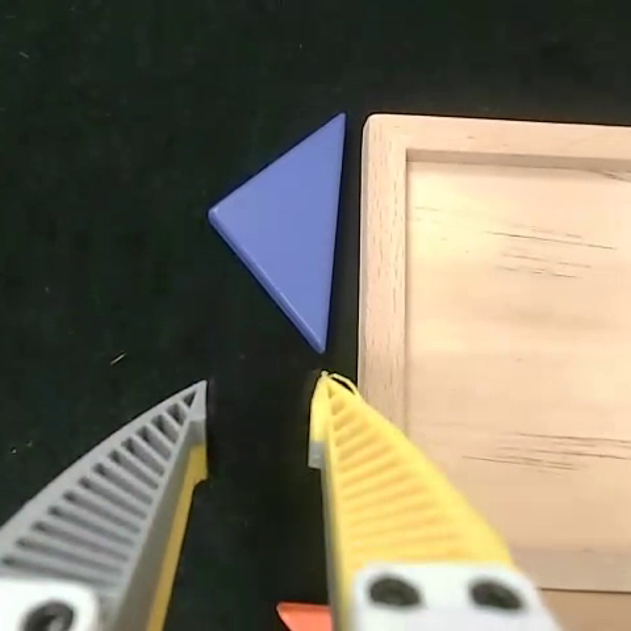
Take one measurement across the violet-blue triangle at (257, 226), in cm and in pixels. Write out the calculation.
True span ~ 3.3 cm
Edges: (211, 223), (335, 233)
Span in the image = sqrt((335 - 211)**2 + (233 - 223)**2) = 124 px
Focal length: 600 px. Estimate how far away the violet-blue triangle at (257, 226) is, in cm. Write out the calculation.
Distance from the camera = focal length * true span / span in the image = 600 * 3.3 / 124 = 16.0 cm
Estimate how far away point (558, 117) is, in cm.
17.3
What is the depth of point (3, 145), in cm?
16.7
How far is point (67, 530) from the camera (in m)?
0.086
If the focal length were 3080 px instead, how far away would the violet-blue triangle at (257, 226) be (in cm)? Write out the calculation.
Distance from the camera = focal length * true span / span in the image = 3080 * 3.3 / 124 = 82.0 cm
